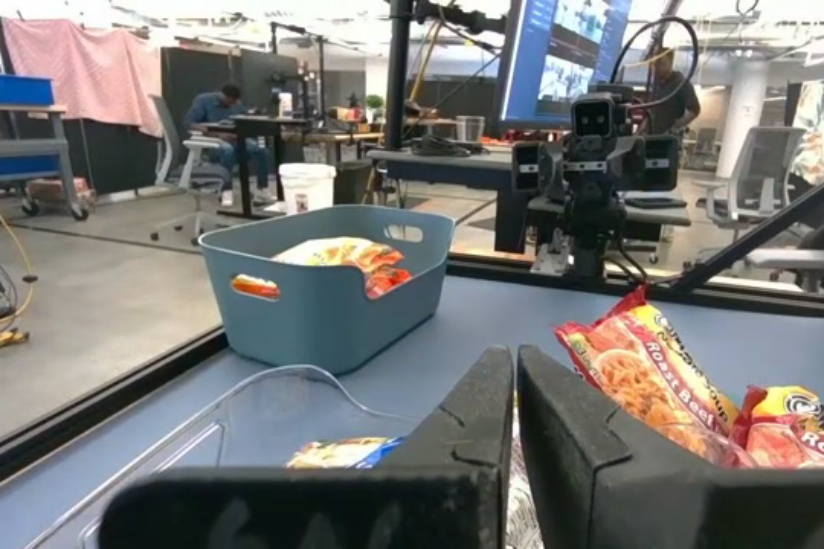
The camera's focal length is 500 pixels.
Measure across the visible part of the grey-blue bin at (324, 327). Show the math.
True span ≈ 24.8 cm
Edges: (220, 313), (445, 268)
Span in the image = √((445 - 220)² + (313 - 268)²) = 229 px
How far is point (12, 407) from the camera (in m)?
1.790
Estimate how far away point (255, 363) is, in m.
0.493
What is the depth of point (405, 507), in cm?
3.5
